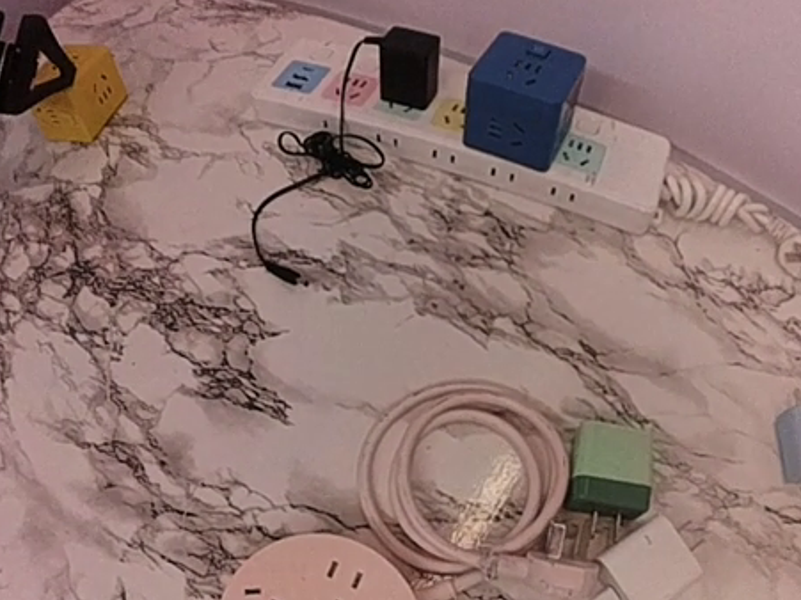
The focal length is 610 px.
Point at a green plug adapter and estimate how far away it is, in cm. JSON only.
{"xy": [611, 460], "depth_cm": 30.8}
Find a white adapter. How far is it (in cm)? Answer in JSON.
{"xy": [652, 567], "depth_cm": 28.7}
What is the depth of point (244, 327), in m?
0.350
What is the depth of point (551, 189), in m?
0.388
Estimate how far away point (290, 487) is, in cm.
31.5
